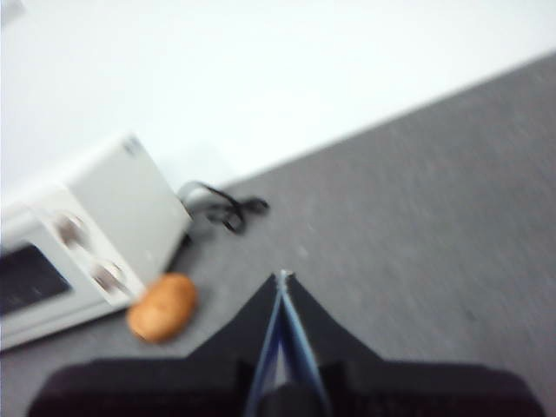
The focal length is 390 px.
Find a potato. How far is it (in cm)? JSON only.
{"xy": [162, 312], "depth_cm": 44.6}
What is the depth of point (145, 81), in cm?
76.6
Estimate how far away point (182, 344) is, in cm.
45.0
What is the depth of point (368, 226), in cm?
48.5
